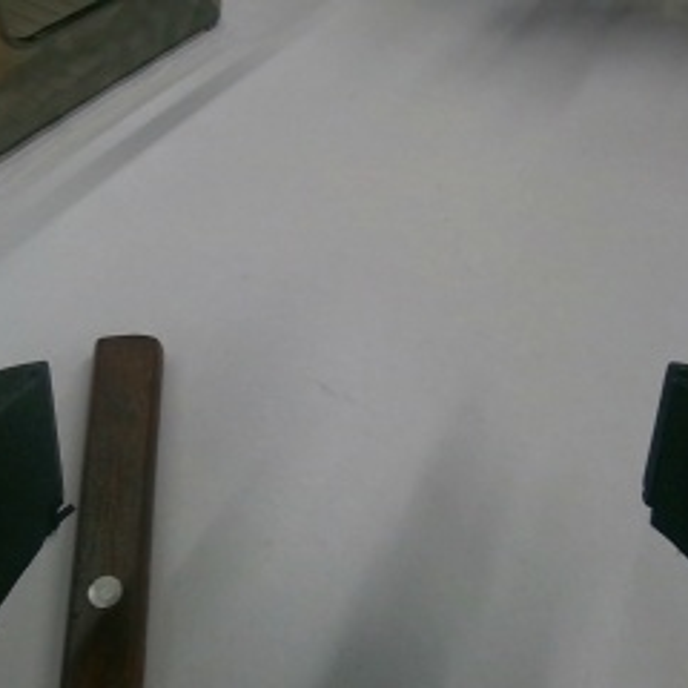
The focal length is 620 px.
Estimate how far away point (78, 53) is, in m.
0.203
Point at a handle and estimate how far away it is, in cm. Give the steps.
Location: (113, 517)
Edges: (79, 510), (151, 514)
Size in the image = sqrt((151 - 79)^2 + (514 - 510)^2) = 72 px
True size ≈ 1.4 cm
Depth = focal length * true size / size in the image = 620 * 1.4 / 72 = 12.1 cm
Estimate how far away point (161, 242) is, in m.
0.184
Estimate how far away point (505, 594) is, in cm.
13.3
